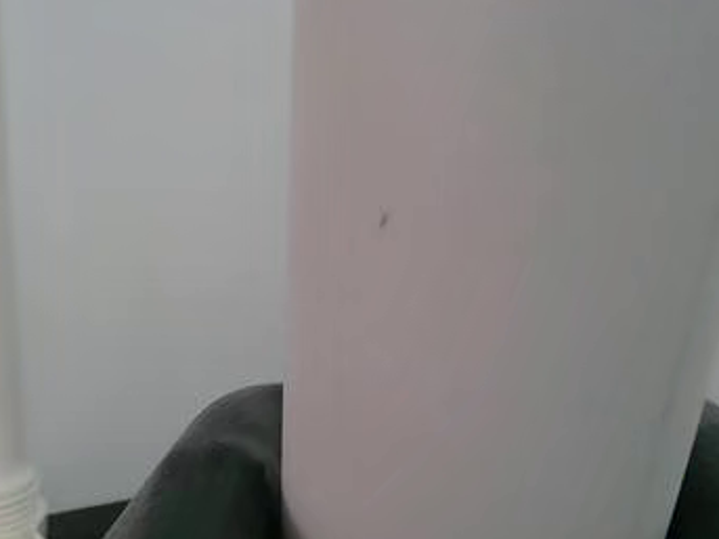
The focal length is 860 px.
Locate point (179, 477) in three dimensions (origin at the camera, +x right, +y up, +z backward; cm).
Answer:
(-1.4, -1.7, -6.8)

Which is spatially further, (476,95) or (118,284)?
(118,284)

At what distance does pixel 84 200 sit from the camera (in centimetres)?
47.8

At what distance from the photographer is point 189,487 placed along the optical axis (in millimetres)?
67

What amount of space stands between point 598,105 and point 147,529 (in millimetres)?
43

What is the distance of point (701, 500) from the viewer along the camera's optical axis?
68 mm

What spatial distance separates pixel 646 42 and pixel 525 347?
0.067 feet

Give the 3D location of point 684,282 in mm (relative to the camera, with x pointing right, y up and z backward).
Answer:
(22, -1, -58)

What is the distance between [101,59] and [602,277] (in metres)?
0.448

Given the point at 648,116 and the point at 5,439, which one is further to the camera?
the point at 5,439

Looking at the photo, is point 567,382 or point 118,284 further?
point 118,284

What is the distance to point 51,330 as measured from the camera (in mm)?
482

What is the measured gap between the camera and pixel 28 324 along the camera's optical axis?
18.66 inches

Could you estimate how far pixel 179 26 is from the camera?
1.586 ft

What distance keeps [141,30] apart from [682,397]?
1.492 ft

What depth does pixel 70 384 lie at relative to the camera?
0.495 m

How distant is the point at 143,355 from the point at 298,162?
47.4 centimetres

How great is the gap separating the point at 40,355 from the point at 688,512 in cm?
46.2

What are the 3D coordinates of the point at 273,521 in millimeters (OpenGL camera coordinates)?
(-7, -21, -69)

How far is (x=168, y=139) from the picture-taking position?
497 millimetres

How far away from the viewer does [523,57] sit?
0.182ft
